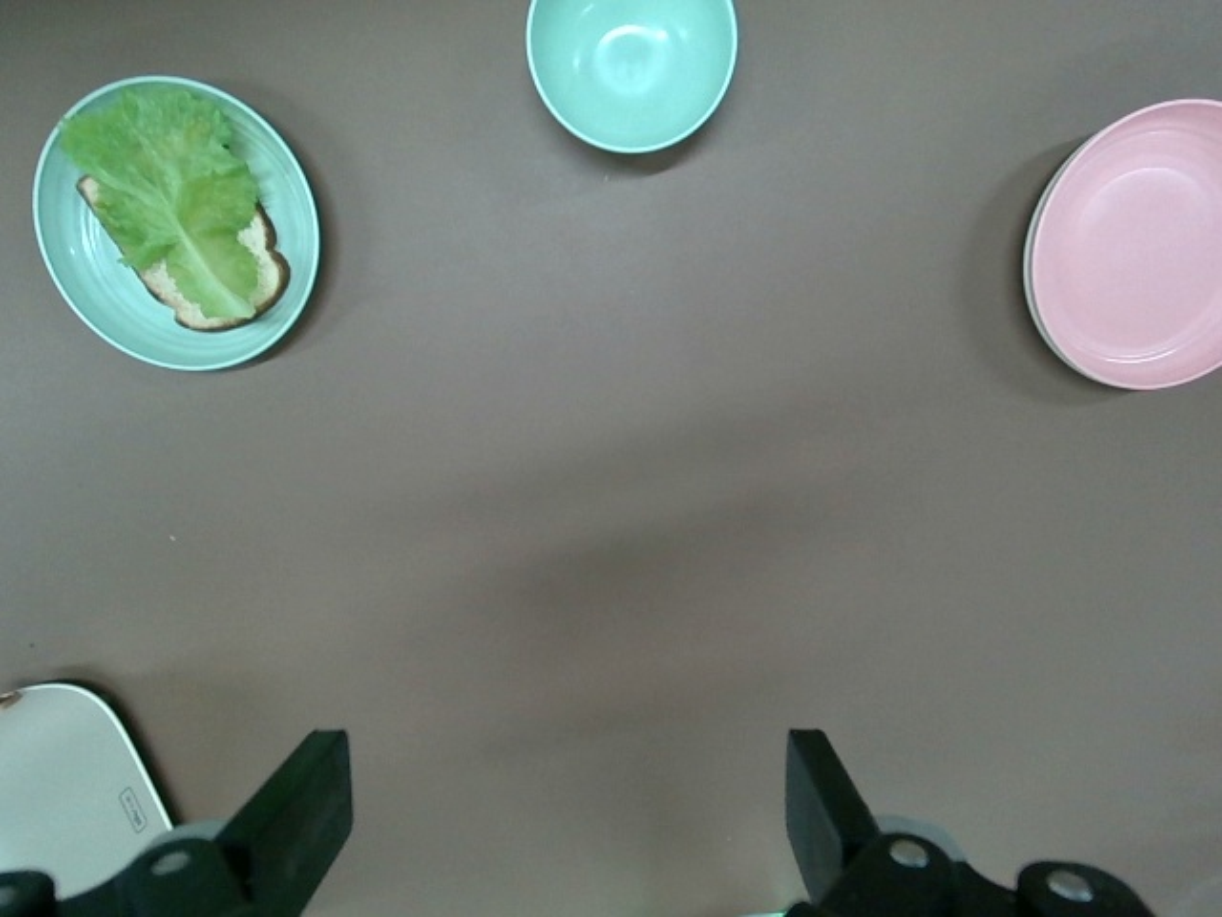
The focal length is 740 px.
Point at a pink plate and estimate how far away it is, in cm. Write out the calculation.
Location: (1137, 249)
Edge pixels: (1122, 117), (1122, 386)
Apparent span = 386 - 117 = 269 px
Physical span ≈ 19.0 cm
Distance = focal length * physical span / apparent span = 740 * 19.0 / 269 = 52.3 cm
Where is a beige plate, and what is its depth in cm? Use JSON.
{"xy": [56, 786], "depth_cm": 61.8}
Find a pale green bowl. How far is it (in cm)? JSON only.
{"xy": [632, 67], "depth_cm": 51.2}
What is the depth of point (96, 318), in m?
0.537
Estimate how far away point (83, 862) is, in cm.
62.6
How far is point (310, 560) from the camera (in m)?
0.598
